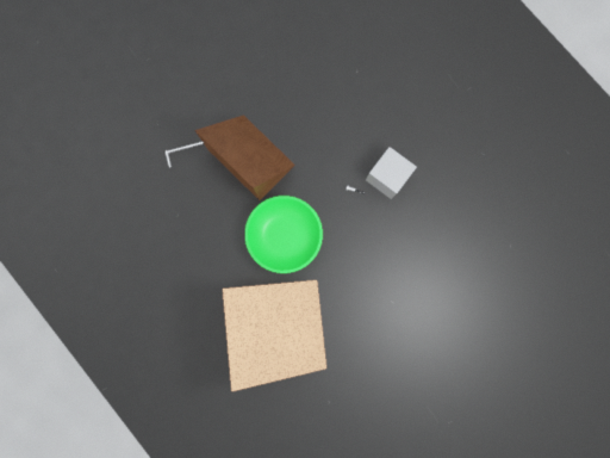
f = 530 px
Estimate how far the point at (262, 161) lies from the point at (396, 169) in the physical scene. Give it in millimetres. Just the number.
165
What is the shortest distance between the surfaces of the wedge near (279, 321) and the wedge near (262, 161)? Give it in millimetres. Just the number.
110
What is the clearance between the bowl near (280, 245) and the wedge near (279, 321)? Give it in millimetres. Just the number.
12
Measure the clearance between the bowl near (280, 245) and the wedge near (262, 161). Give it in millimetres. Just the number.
9
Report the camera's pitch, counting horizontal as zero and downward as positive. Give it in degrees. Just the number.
83
